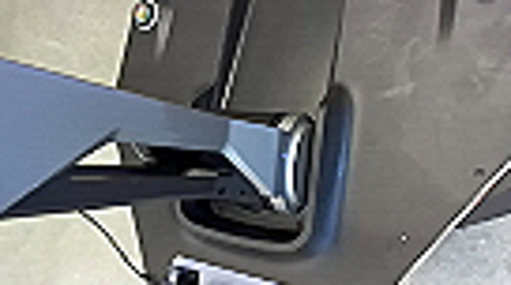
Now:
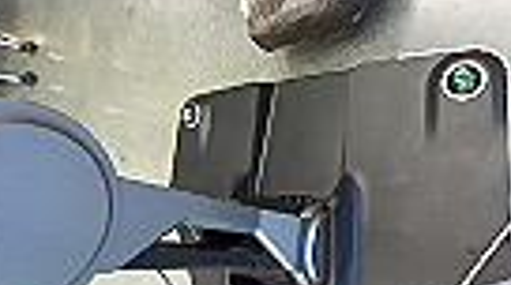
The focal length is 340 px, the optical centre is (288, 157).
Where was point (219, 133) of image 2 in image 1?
[181, 38]
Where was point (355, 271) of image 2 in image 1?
[338, 195]
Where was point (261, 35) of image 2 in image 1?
out of view
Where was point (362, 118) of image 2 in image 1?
[362, 20]
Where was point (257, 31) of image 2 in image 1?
out of view
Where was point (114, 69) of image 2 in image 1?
out of view
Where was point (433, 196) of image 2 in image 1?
[440, 111]
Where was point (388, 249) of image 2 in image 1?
[381, 170]
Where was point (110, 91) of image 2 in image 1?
[45, 5]
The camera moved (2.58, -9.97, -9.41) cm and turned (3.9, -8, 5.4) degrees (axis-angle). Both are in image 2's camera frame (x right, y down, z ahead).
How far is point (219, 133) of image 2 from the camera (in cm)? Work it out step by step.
In image 1: (181, 38)
Lens distortion: small
Without the rotation = (181, 38) rotated by (-3.9, 8, -5.4) degrees = (224, 75)
Disparity in y = 75 - 133 = -58 px
Pixels from centre = 75 - 157 = -82 px
Depth = (focal length × move down - pixels from centre × move ahead) / disparity = (340 × (-9.97) - (-82) × (-9.41)) / (-58) = (-3389.8 - 771.62) / (-58) = -4161.42 / (-58) = 71.7 cm
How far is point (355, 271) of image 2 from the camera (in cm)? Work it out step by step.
In image 1: (338, 195)
Lens distortion: small
Without the rotation = (338, 195) rotated by (-3.9, 8, -5.4) degrees = (393, 213)
Disparity in y = 213 - 271 = -58 px
Pixels from centre = 213 - 157 = 56 px
Depth = (focal length × move down - pixels from centre × move ahead) / disparity = (340 × (-9.97) - 56 × (-9.41)) / (-58) = (-3389.8 - (-526.96)) / (-58) = -2862.84 / (-58) = 49.4 cm
